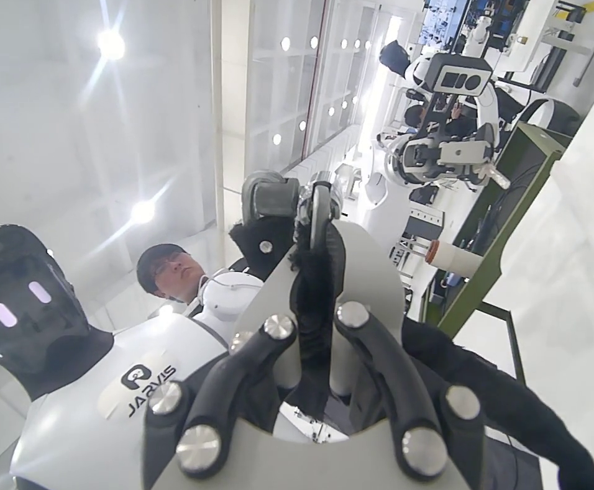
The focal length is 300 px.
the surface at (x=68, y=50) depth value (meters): 2.75
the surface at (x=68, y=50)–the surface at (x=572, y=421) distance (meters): 3.98
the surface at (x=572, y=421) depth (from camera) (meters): 0.25
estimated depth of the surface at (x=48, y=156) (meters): 2.97
